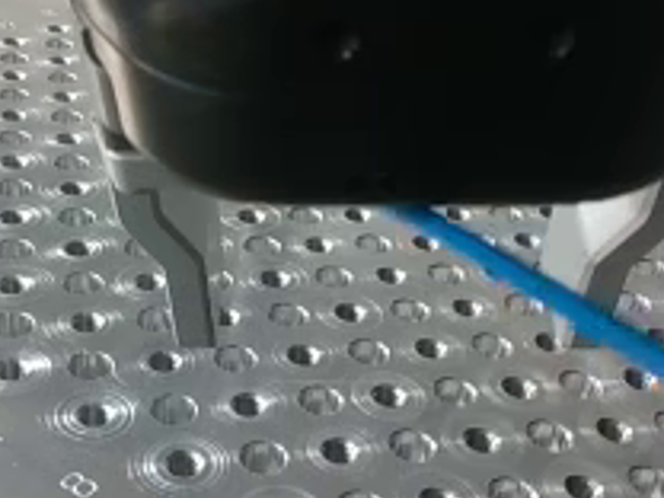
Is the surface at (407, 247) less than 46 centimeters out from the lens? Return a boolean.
True

